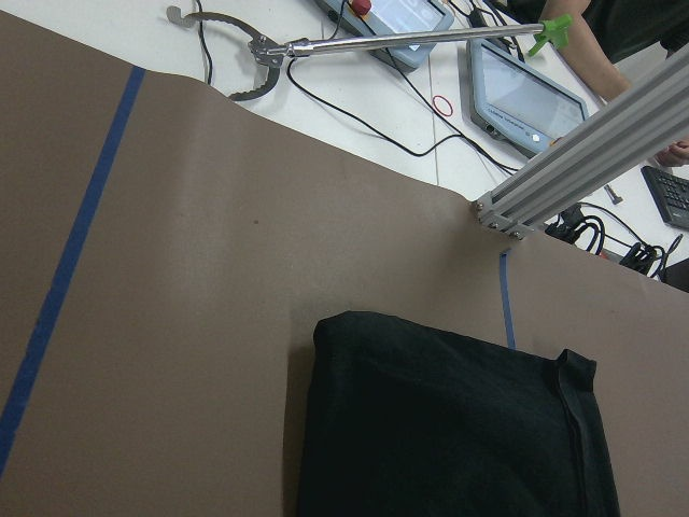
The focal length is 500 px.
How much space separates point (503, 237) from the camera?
567mm

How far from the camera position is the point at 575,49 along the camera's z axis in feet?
3.74

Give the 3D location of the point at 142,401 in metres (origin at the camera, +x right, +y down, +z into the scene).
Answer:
(-0.127, 0.088, 0.315)

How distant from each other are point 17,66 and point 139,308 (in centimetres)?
20.8

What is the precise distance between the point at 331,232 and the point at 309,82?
0.32m

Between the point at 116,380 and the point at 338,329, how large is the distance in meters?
0.16

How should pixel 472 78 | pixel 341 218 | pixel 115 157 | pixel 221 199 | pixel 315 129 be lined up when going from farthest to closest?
1. pixel 472 78
2. pixel 315 129
3. pixel 341 218
4. pixel 221 199
5. pixel 115 157

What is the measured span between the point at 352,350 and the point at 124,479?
0.580 ft

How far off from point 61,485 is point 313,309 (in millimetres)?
204

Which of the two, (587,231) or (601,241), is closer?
(601,241)

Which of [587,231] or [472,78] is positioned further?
[472,78]

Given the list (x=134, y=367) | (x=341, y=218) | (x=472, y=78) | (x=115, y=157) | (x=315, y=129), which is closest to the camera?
(x=134, y=367)

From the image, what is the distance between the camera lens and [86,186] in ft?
1.17

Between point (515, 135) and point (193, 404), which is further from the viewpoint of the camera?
point (515, 135)

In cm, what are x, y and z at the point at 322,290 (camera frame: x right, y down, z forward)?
(-1.9, 2.4, 41.9)

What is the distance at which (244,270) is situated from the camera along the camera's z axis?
39.0cm

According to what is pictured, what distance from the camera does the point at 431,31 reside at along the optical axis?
0.79m

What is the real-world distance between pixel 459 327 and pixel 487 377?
0.05m

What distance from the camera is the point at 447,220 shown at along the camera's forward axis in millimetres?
533

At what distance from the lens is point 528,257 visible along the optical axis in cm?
57.5

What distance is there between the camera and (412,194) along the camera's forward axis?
0.52 m

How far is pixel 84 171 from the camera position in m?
0.36

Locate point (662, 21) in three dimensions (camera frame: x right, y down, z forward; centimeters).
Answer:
(78.9, -59.7, 123.5)
